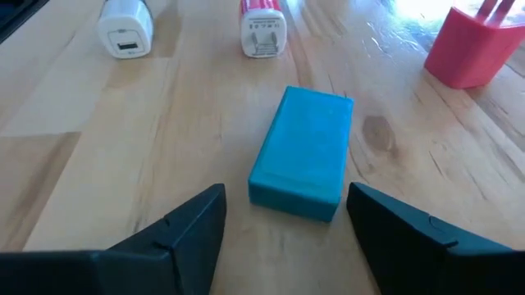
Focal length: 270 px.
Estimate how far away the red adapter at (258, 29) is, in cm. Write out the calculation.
Real span ≈ 2.8 cm
Edges: (240, 29), (286, 29)
Span in the image = 286 - 240 = 46 px
Depth = focal length * real span / span in the image = 270 * 2.8 / 46 = 16.4 cm
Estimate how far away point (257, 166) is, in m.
0.098
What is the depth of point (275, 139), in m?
0.106
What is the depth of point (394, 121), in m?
0.139
